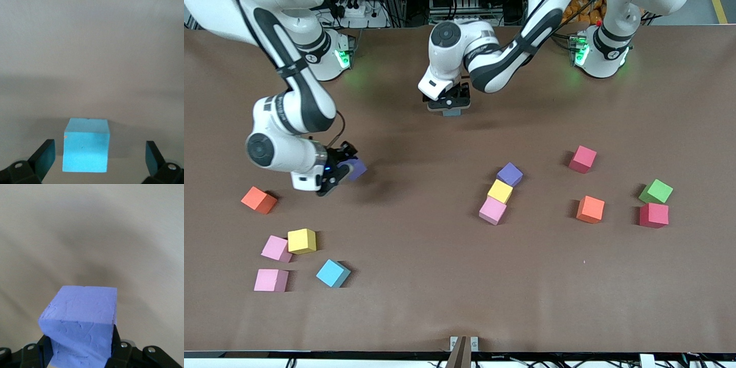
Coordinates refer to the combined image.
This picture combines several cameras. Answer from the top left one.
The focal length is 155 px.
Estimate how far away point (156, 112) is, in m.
0.26
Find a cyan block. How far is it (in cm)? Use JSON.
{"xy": [87, 146], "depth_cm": 20.5}
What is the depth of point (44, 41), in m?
0.22
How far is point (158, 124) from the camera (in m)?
0.27
